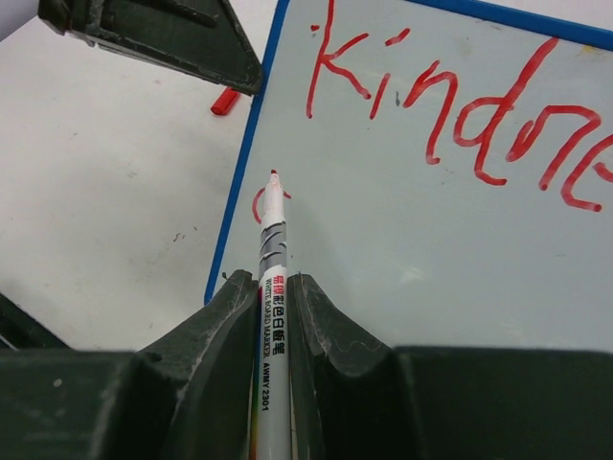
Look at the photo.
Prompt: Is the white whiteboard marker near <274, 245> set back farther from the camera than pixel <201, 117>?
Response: Nope

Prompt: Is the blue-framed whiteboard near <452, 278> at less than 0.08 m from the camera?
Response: Nope

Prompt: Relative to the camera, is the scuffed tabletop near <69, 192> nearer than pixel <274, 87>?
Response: Nope

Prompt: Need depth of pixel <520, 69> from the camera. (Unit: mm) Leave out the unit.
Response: 160

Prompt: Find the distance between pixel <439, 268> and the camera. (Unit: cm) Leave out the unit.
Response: 19.0

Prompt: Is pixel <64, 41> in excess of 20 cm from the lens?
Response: Yep

